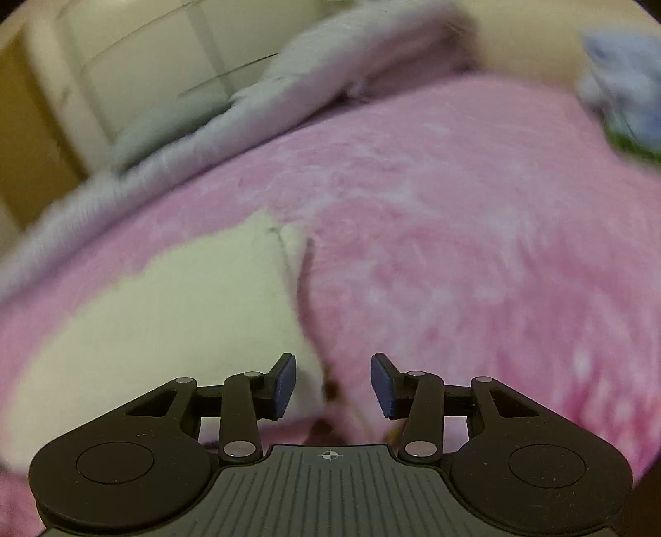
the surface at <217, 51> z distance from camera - 1442 mm
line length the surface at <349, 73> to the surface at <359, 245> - 608 mm
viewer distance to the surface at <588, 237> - 193 mm
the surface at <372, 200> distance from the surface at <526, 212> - 177 mm
